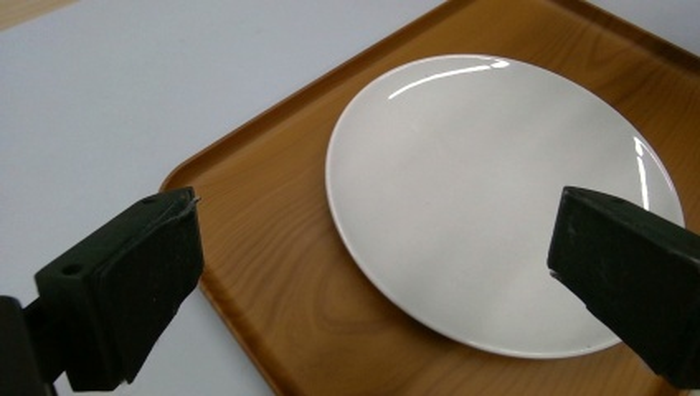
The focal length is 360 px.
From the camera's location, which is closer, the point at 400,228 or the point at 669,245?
the point at 669,245

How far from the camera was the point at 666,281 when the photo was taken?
0.065 meters

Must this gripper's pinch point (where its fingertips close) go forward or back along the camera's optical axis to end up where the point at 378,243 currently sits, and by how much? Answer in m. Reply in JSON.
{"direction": "forward", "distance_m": 0.090}

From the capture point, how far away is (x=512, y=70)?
0.858ft

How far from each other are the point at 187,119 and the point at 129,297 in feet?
0.709

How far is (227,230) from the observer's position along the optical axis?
21.0 cm

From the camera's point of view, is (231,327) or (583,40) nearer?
(231,327)

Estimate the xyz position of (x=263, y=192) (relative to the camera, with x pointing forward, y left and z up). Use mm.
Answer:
(222, 54, 4)

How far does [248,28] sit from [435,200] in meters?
0.214

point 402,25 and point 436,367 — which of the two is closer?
point 436,367

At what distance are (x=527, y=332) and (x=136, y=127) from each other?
0.898 feet

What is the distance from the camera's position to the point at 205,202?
0.219 meters

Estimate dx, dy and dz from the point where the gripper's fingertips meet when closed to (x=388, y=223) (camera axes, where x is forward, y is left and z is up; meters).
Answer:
(0.098, -0.013, -0.013)

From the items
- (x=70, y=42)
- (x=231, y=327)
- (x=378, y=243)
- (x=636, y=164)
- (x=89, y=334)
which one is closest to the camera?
(x=89, y=334)

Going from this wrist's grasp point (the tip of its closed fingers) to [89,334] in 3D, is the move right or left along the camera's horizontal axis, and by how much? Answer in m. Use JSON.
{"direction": "left", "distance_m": 0.052}

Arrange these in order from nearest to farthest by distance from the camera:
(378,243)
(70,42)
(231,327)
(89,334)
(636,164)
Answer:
(89,334) < (231,327) < (378,243) < (636,164) < (70,42)

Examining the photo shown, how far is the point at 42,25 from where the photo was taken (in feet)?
0.961

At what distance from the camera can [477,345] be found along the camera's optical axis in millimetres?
173

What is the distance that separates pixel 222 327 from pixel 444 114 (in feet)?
0.637

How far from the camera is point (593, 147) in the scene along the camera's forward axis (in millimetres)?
240

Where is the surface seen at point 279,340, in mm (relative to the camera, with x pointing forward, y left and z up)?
(180, 35, -72)

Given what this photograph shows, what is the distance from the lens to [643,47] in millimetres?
294

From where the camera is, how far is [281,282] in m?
0.194

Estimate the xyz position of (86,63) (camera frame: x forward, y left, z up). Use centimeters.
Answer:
(27.6, 20.4, 10.5)

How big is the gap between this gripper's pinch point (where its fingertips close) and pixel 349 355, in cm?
10.1

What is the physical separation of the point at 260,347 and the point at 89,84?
0.773 feet

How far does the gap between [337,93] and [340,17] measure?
93mm
